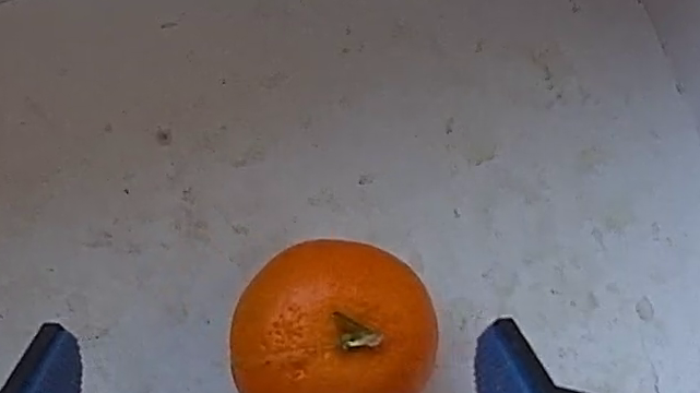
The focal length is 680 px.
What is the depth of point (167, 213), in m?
0.165
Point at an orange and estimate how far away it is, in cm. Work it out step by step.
Pixel: (334, 334)
Edges: (229, 341), (437, 341)
Size in pixels = 437 - 229 = 208 px
Real size ~ 4.2 cm
Distance = focal length * real size / size in pixels = 680 * 4.2 / 208 = 13.7 cm
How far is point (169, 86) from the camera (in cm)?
17.3
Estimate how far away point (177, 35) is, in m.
0.177
